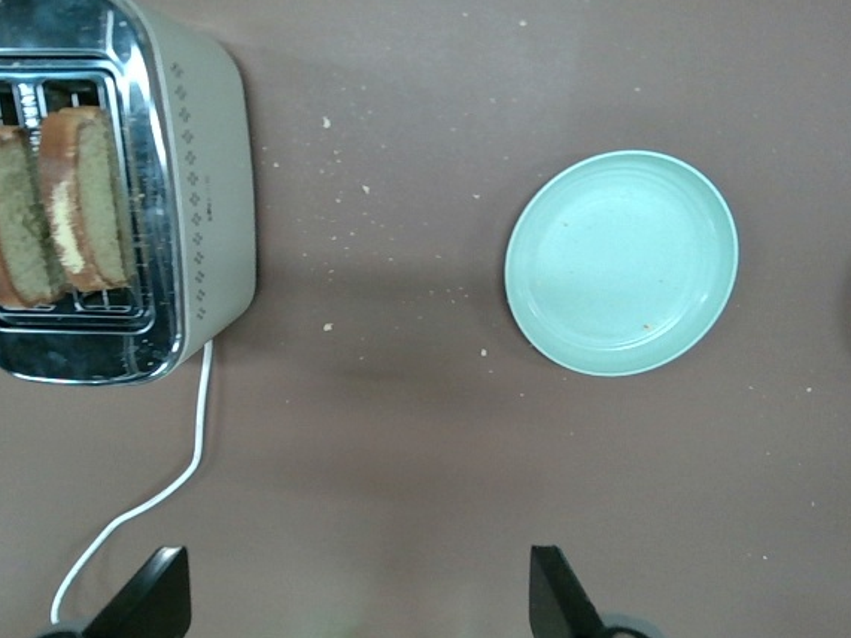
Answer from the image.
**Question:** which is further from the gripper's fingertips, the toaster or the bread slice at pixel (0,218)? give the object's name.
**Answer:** the toaster

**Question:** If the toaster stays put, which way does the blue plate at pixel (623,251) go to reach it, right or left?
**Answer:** left

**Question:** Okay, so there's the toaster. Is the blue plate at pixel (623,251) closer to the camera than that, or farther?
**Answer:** farther

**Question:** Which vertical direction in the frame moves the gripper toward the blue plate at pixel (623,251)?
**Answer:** up

